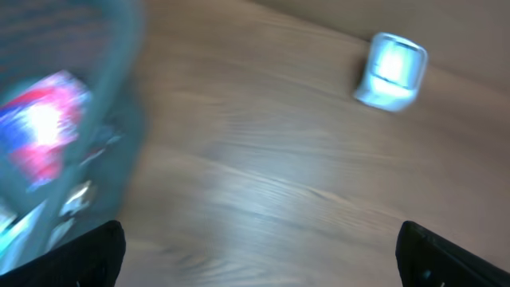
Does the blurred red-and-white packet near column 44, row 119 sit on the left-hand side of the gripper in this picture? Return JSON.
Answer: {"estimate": true}
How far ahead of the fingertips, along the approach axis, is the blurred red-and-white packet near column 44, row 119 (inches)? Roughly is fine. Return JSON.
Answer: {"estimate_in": 11}
